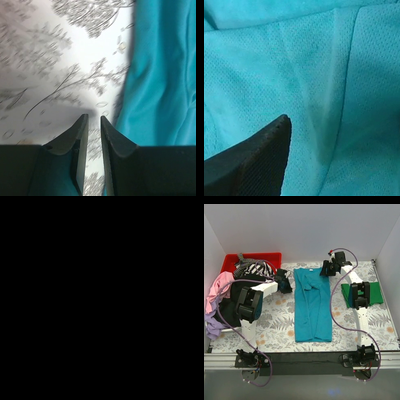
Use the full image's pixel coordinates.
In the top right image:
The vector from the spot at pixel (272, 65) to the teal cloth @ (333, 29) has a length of 1.6 inches.
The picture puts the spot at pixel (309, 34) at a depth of 6.3 inches.
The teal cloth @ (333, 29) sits 5.9 inches from the camera.
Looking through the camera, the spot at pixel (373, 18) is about 5.1 inches away.
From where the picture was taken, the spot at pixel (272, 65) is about 6.8 inches away.
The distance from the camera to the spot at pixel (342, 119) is 5.9 inches.
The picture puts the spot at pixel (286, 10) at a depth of 6.7 inches.
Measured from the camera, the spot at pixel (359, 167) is 6.2 inches away.
